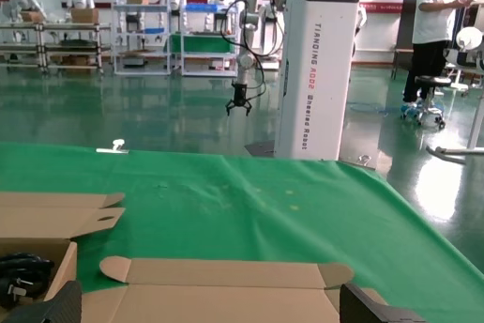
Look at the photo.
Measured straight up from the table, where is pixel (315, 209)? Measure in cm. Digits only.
0.0

